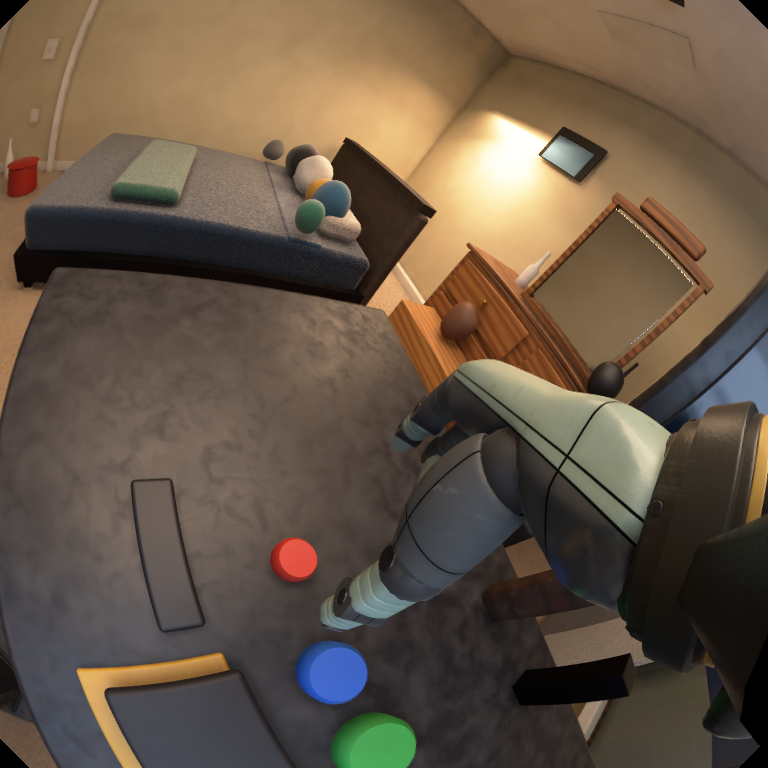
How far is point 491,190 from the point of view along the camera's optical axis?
2.137m

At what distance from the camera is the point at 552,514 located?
0.063m

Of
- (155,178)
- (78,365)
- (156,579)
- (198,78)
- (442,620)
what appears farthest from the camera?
(198,78)

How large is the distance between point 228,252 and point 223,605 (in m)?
1.499

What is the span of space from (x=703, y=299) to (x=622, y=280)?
0.790 meters

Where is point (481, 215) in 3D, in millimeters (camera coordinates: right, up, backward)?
(794, 1372, -2230)

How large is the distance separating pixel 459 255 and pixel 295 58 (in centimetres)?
222.0

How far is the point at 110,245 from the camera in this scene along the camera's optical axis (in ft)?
3.085

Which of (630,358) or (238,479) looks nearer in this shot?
(238,479)

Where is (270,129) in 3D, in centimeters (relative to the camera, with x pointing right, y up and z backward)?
(-96.7, 216.9, -194.6)

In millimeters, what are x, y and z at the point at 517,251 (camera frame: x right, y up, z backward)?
(971, 964, -2014)

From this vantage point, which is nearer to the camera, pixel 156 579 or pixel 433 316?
pixel 156 579

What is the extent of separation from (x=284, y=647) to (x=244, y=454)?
23.2cm

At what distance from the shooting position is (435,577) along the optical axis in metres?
0.091

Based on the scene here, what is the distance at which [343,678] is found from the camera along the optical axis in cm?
21.9

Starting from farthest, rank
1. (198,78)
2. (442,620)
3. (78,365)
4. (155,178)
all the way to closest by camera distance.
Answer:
(198,78), (155,178), (442,620), (78,365)

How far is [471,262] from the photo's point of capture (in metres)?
1.568

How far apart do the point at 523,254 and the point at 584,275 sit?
0.964 metres

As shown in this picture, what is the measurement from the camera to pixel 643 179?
1.219 metres

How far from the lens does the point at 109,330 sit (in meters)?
0.320

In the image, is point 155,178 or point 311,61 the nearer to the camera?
point 155,178

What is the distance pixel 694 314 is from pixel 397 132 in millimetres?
2886

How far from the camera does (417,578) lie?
0.306 ft
